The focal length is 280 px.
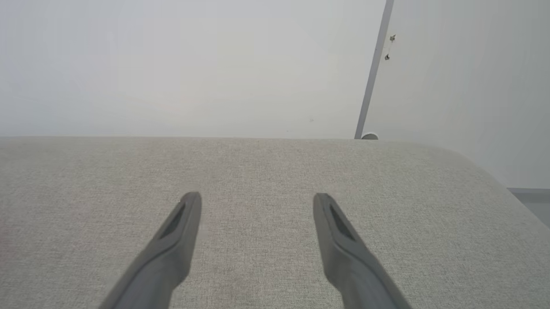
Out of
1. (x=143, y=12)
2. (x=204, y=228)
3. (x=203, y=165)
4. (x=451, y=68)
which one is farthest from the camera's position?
(x=451, y=68)

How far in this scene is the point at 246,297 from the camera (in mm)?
218

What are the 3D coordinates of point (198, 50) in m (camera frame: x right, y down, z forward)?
(-0.144, -0.196, 0.524)

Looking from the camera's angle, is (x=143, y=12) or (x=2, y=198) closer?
(x=2, y=198)

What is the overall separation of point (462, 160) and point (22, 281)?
537 millimetres

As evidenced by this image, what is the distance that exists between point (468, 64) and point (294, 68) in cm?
37.4

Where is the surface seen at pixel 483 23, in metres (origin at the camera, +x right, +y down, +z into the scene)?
(0.409, -0.258, 0.574)

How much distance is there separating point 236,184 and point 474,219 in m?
0.260

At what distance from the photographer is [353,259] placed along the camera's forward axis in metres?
0.079

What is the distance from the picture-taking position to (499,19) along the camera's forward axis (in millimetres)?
572

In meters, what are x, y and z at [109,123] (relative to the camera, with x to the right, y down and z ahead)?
(-0.353, -0.066, 0.581)

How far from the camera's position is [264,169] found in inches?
14.17

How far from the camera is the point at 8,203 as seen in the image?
10.89 inches

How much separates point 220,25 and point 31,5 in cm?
33.4

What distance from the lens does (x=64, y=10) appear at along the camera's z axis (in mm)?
464

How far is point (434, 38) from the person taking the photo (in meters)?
0.582

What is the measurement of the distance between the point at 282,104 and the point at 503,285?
44.6 cm

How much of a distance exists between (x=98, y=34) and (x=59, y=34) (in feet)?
0.239

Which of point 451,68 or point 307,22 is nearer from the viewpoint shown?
point 307,22

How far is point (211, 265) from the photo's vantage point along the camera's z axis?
0.237m

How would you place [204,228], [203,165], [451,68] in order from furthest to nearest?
1. [451,68]
2. [203,165]
3. [204,228]

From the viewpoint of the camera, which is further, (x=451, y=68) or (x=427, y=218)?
(x=451, y=68)

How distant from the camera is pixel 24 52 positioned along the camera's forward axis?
49.1 cm
